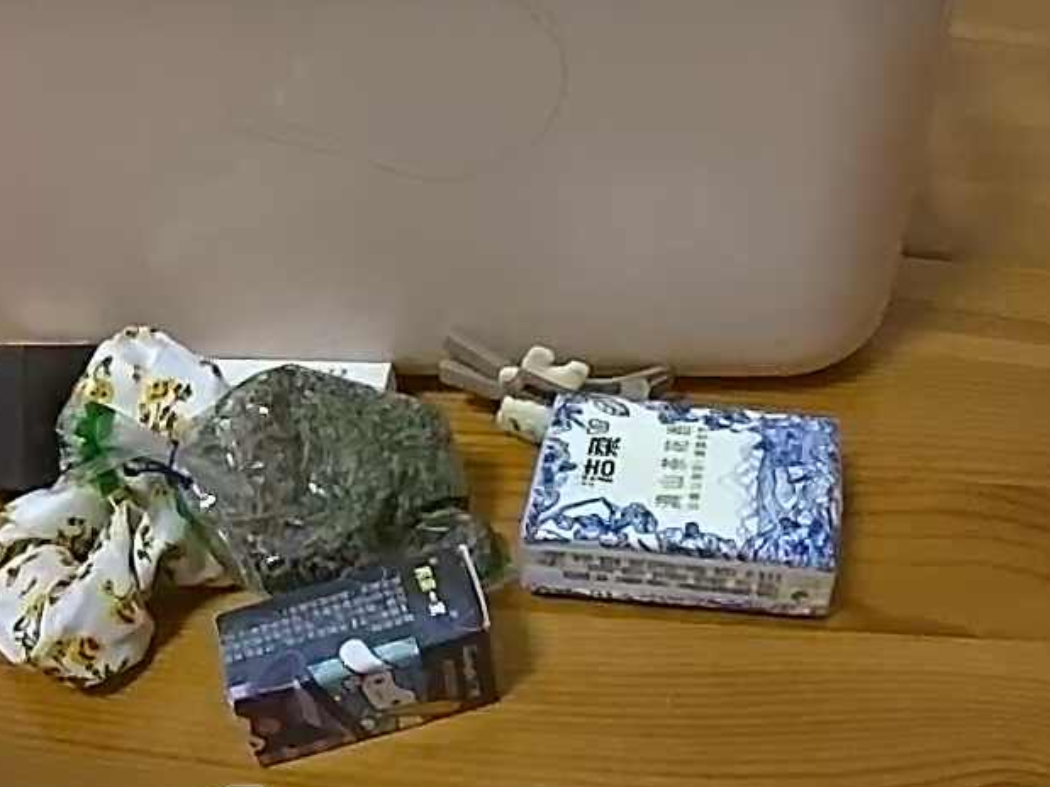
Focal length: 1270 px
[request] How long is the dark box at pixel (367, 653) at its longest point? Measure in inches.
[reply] 2.0 inches
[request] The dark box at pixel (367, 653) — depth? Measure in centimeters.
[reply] 22.2 centimeters
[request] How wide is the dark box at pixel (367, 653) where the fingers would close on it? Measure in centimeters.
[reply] 3.1 centimeters
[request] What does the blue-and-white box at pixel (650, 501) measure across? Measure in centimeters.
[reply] 6.3 centimeters
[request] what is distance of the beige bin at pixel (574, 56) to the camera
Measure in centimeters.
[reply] 23.7 centimeters
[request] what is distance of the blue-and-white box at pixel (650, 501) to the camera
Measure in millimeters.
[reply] 254 millimeters
